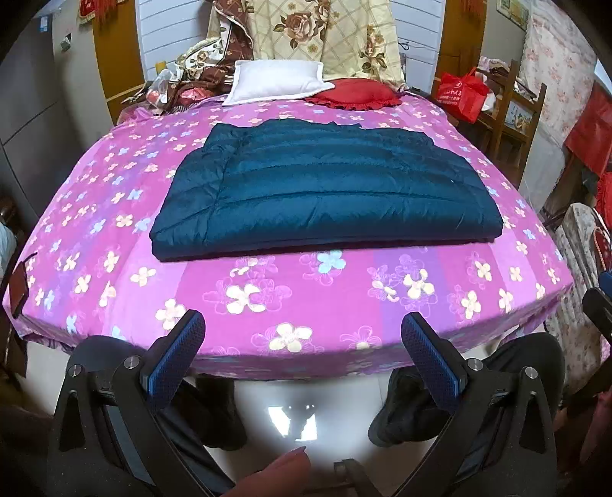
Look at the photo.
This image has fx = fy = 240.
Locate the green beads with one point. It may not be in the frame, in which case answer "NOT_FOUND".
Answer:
NOT_FOUND
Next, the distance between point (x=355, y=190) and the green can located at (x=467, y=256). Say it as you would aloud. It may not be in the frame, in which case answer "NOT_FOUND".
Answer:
NOT_FOUND
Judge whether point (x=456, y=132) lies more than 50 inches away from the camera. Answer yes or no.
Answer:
No.
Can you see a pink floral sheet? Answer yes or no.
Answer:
Yes.
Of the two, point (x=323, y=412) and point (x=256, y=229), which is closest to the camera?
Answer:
Point (x=256, y=229).
